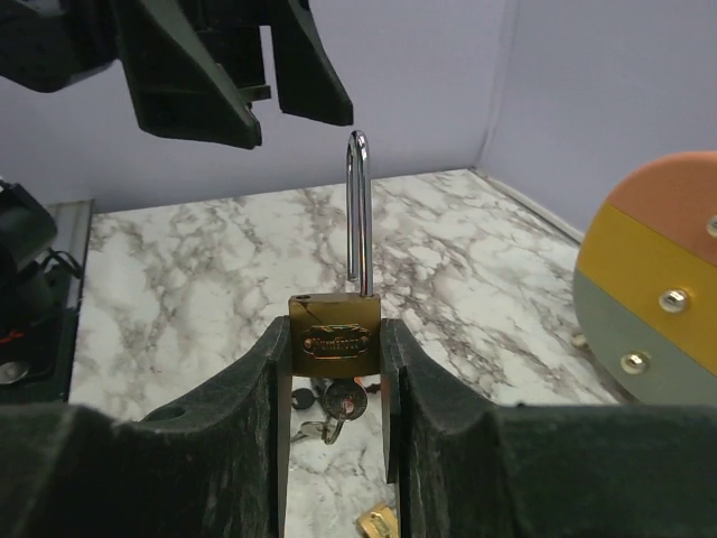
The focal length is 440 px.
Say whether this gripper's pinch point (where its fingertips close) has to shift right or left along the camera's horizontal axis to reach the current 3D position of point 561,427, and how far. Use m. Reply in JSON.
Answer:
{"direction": "right", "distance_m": 0.022}

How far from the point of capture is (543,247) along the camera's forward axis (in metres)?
0.693

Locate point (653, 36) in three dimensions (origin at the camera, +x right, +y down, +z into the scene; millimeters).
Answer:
(386, -309, 574)

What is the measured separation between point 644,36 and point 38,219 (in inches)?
30.24

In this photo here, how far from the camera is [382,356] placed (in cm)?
12.3

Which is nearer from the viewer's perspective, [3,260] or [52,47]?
[52,47]

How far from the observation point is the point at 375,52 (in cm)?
75.2

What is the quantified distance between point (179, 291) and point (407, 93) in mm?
544

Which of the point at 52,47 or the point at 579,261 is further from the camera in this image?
the point at 579,261

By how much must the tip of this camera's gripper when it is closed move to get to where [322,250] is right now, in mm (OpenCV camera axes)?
(-49, -48, 495)

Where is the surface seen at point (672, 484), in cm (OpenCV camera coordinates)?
(2.3, 1.5, 3.1)

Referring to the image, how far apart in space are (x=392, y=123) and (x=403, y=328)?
769mm

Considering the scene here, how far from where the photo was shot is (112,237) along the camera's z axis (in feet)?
2.110

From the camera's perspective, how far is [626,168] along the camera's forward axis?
64.4 cm

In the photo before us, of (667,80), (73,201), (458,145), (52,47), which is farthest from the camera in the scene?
(458,145)

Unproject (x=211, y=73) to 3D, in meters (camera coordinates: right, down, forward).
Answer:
(-0.071, -0.094, 0.208)

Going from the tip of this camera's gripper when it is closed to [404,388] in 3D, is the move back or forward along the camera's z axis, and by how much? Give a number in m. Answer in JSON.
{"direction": "back", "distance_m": 0.063}

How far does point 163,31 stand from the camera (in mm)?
206

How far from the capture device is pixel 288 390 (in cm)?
8.6

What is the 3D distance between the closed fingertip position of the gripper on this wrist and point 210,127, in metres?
0.138

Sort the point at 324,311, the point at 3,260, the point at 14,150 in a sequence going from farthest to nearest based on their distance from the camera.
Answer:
the point at 14,150 → the point at 3,260 → the point at 324,311

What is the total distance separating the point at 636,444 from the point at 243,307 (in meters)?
0.527

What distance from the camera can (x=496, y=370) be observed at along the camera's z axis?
1.562ft

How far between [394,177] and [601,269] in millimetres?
498

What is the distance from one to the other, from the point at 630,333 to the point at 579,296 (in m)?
0.066

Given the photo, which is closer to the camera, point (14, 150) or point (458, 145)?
point (14, 150)

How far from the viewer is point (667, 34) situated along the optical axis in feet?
1.830
